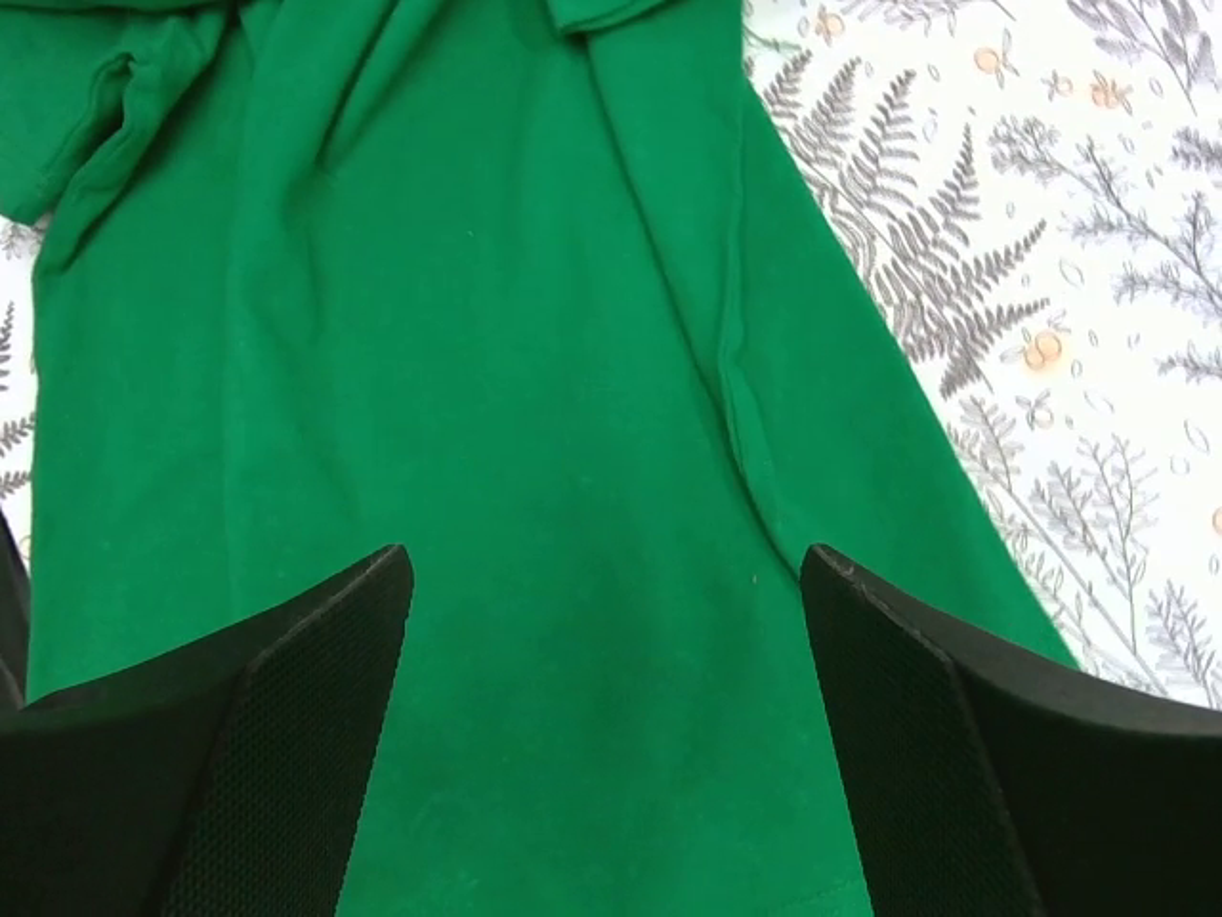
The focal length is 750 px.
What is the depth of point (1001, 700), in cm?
7.6
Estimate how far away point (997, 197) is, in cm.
25.8
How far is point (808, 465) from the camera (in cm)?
24.6
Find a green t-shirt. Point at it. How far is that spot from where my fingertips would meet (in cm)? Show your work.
Where the fingertips would meet: at (604, 563), depth ≈ 14.9 cm
Green t-shirt: at (482, 285), depth ≈ 26.8 cm
Forward = object depth - fingertip depth = 26.8 - 14.9 = 11.9 cm
Right of the fingertips ≈ -4.5 cm
Down from the fingertips ≈ -8.4 cm
Distance = √(forward² + right² + down²) = √(11.9² + (-4.5)² + (-8.4)²) = 15.2 cm
